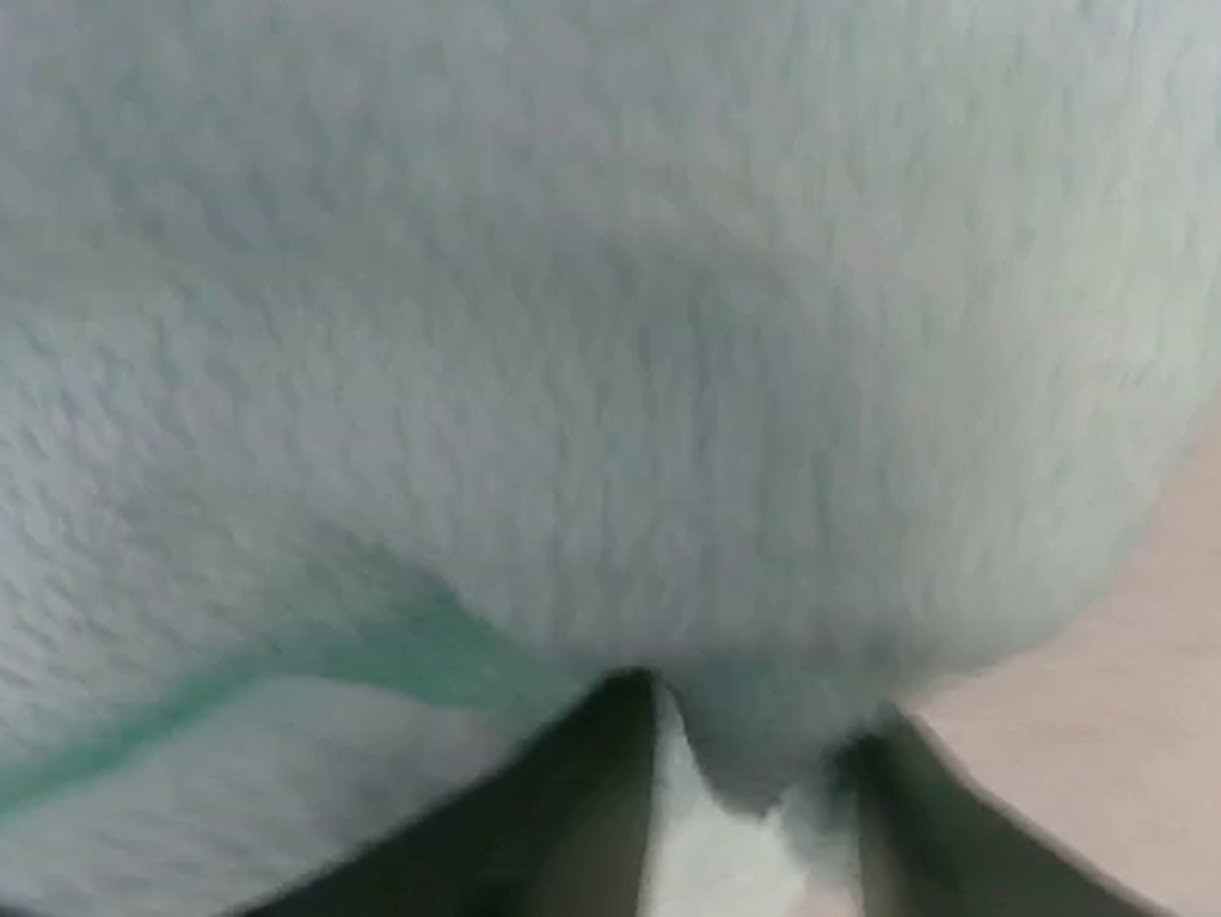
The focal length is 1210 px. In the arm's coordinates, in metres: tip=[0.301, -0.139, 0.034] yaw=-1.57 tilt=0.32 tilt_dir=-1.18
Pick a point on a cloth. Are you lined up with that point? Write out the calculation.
Cloth: pixel (424, 271)
Spot straight below the gripper: (750, 706)
Error right in the image ≈ -0.027 m
Error up in the image ≈ 0.055 m
Image right, in the arm's axes = (cos(yaw), sin(yaw)) = (cos(-1.57), sin(-1.57)) = (0.001, -1.000)
Image up, in the arm's axes = (-sin(yaw), cos(yaw)) = (1.000, 0.001)
Move = error right * image right + error up * image up = -0.027 * (0.001, -1.000) + 0.055 * (1.000, 0.001) = (0.055, 0.027) m
Goal = tip + move = (0.301, -0.139) + (0.055, 0.027) = (0.356, -0.112) m
Length of the move = sqrt(0.055^2 + 0.027^2) = 0.061 m
Lined up (within 0.02 m)? 0.061 >= 0.02, so no
